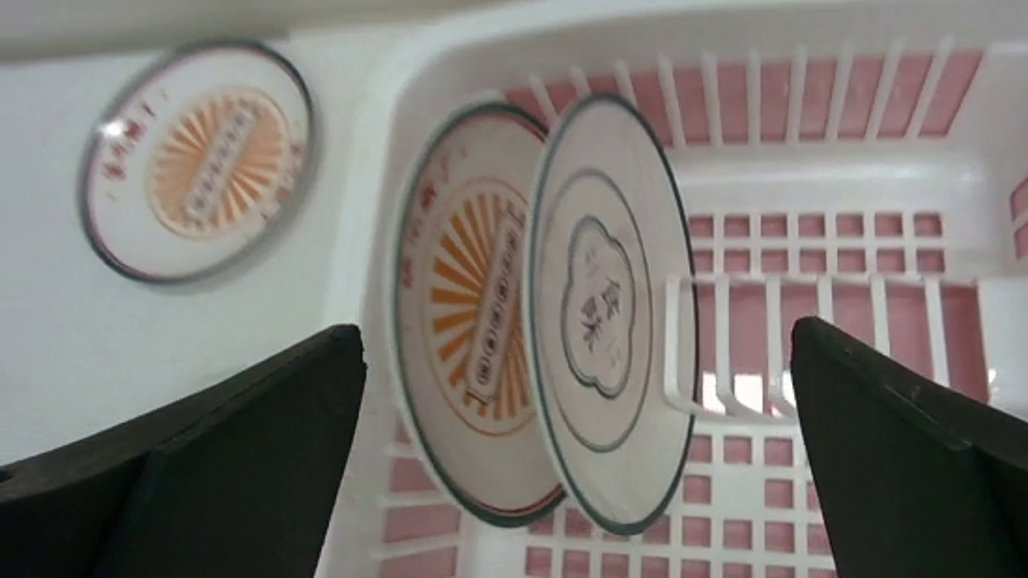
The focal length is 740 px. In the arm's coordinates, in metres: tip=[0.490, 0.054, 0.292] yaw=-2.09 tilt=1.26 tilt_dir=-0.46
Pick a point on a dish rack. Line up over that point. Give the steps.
Dish rack: at (931, 156)
Going straight down, the gripper lands at: (684, 452)
Gap right in the image: about 0.137 m
Gap up in the image: about 0.146 m
Image right, in the arm's axes = (cos(yaw), sin(yaw)) = (cos(-2.09), sin(-2.09)) = (-0.496, -0.868)
Image up, in the arm's axes = (-sin(yaw), cos(yaw)) = (0.868, -0.496)
Move = gap right * image right + gap up * image up = 0.137 * (-0.496, -0.868) + 0.146 * (0.868, -0.496) = (0.059, -0.191) m
Goal = tip + move = (0.490, 0.054) + (0.059, -0.191) = (0.549, -0.137) m
Distance to move = sqrt(0.059^2 + (-0.191)^2) = 0.200 m
Already lined up (within 0.02 m)? 0.200 >= 0.02, so no
